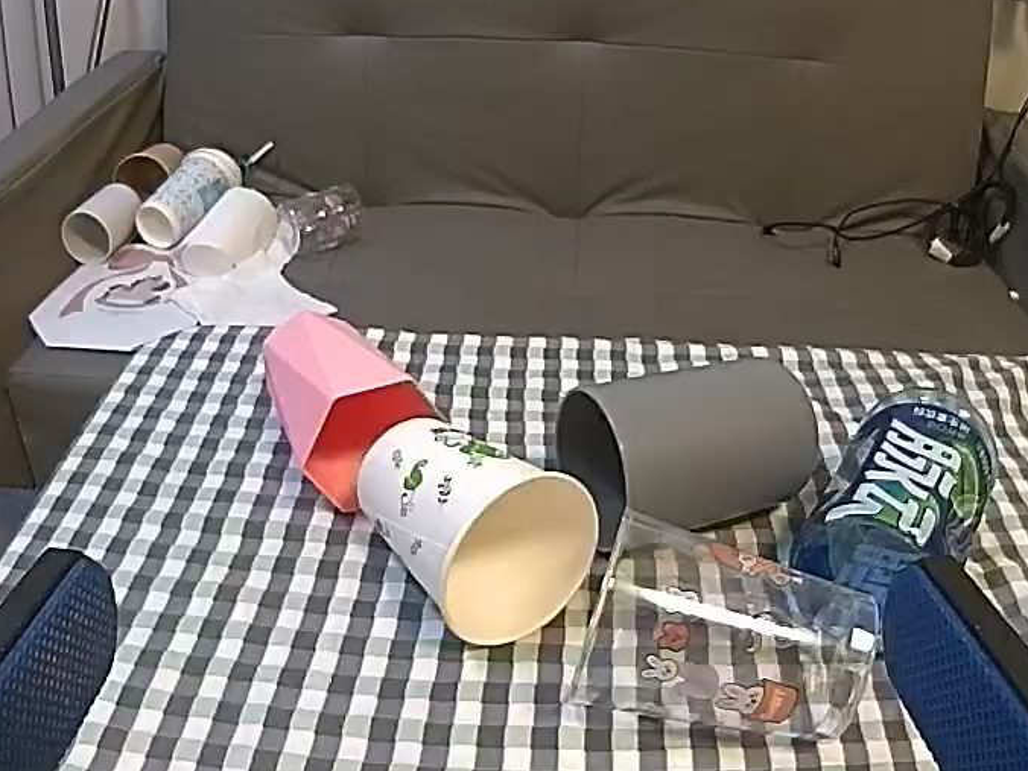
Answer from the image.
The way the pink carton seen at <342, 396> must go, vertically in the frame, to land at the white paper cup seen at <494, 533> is down.
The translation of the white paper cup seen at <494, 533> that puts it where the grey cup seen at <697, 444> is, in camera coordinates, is 0.08 metres right, 0.02 metres up and 0.05 metres forward.
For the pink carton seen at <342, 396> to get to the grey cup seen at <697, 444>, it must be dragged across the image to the right.
